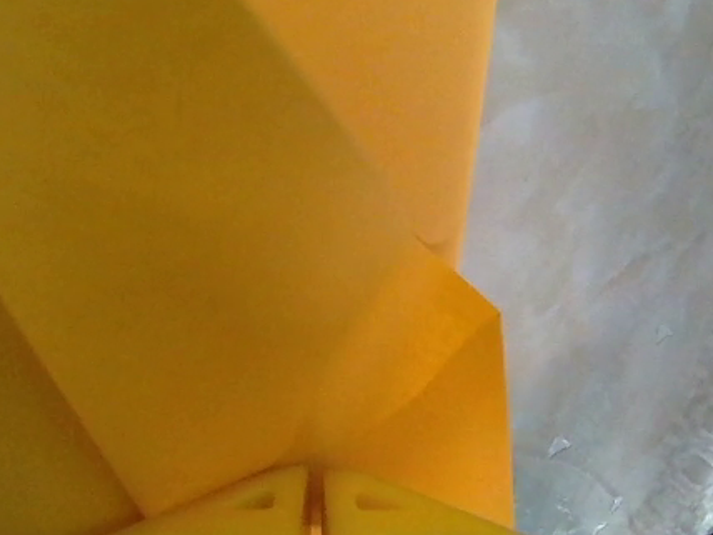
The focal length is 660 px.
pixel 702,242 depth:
19 cm.
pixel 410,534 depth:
7 cm.
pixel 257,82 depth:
6 cm.
